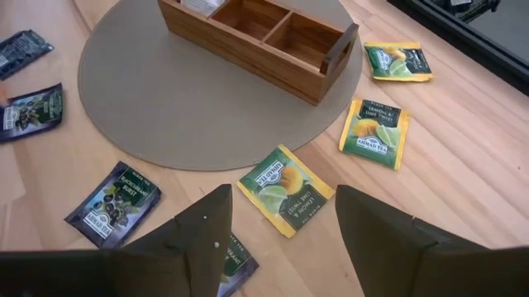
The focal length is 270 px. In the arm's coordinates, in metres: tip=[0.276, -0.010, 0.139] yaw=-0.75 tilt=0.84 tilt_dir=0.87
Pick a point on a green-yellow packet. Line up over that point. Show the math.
Green-yellow packet: pixel (284, 190)
Where the gripper would land: (283, 248)
Gap right in the picture ≈ 0.003 m
Gap up in the picture ≈ 0.054 m
Picture right, in the arm's axes = (cos(yaw), sin(yaw)) = (cos(-0.75), sin(-0.75)) = (0.732, -0.682)
Picture up, in the arm's axes = (-sin(yaw), cos(yaw)) = (0.682, 0.732)
Move = gap right * picture right + gap up * picture up = 0.003 * (0.732, -0.682) + 0.054 * (0.682, 0.732) = (0.039, 0.037) m
New position = tip + move = (0.276, -0.010) + (0.039, 0.037) = (0.315, 0.027) m
Length of the move = sqrt(0.039^2 + 0.037^2) = 0.054 m
Lined up before the move (within 0.02 m)? 0.054 >= 0.02, so no
